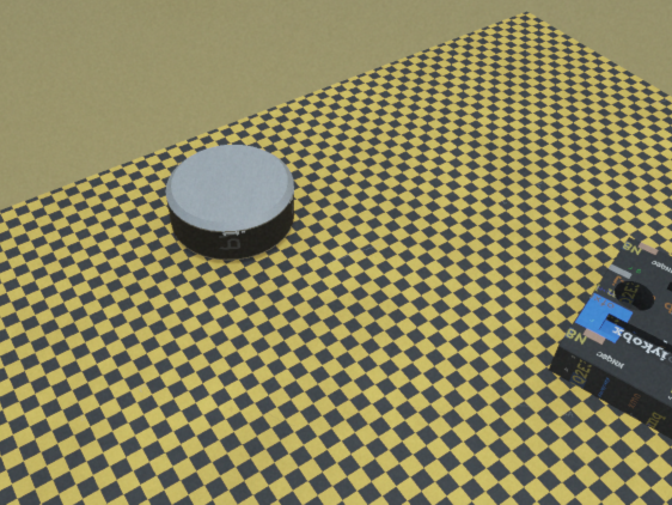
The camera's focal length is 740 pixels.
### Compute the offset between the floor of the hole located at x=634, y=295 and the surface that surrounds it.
1.9 cm

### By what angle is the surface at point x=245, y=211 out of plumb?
90°

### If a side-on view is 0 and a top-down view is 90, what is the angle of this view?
47°

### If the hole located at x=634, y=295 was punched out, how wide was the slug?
2.3 cm

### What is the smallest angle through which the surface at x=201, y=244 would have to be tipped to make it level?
90°

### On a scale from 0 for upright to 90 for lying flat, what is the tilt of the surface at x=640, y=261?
90°

